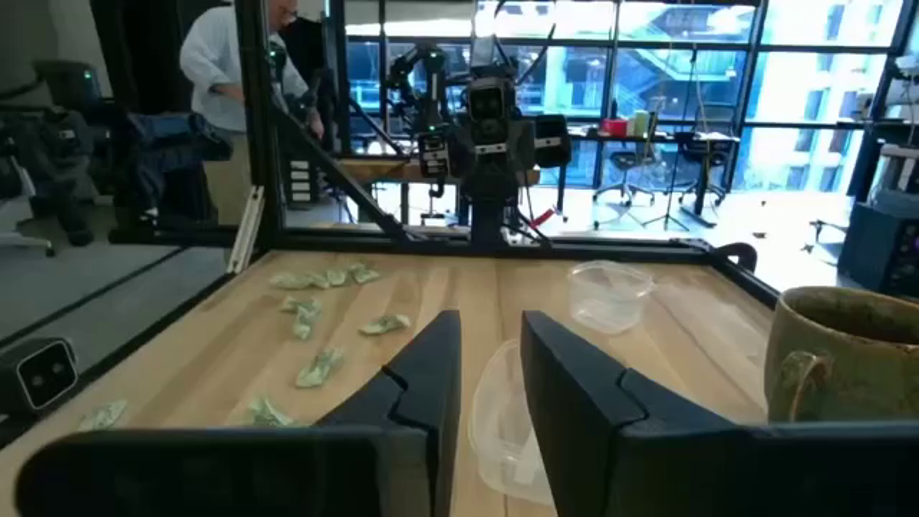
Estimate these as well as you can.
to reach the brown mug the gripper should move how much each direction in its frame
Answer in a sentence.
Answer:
It's 0.236 meters to the right, 0.096 meters down and 0.164 meters forward.
